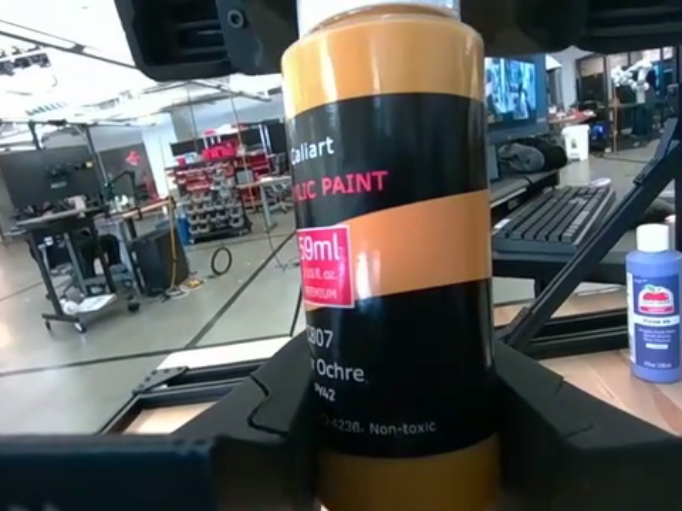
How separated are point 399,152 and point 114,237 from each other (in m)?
4.793

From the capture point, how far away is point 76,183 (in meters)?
3.760

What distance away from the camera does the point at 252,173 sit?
5885 millimetres

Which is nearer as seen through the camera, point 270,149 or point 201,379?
point 201,379

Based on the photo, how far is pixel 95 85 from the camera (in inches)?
200.84

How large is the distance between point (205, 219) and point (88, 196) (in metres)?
2.002

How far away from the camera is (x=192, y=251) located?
222.38 inches

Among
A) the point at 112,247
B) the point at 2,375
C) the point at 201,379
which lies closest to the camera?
the point at 201,379

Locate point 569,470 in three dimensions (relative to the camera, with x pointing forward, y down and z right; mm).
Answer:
(56, 27, 28)

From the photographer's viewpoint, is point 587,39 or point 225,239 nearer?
point 587,39

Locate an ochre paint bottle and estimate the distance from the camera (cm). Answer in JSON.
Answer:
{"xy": [381, 243], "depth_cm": 6.8}

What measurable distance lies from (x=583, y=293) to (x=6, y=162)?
13.538 feet

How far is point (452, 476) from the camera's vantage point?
7.1 cm

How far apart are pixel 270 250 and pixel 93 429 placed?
306.1cm

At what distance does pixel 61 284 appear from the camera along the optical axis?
4345 mm

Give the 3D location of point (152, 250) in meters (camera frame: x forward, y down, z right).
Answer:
(4.359, -0.047, -1.769)

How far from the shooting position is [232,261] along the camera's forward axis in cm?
508.5

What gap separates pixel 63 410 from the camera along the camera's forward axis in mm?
2585
